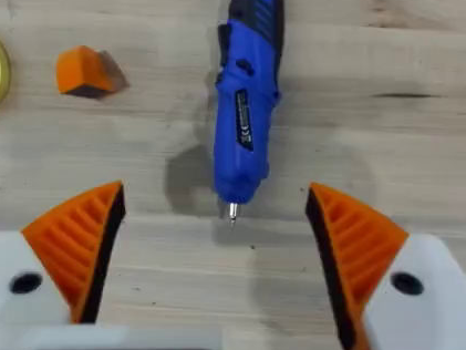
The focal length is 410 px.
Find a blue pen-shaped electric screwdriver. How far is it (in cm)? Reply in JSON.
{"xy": [250, 35], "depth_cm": 32.6}
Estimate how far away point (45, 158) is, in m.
0.383
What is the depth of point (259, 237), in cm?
38.6
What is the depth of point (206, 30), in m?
0.364
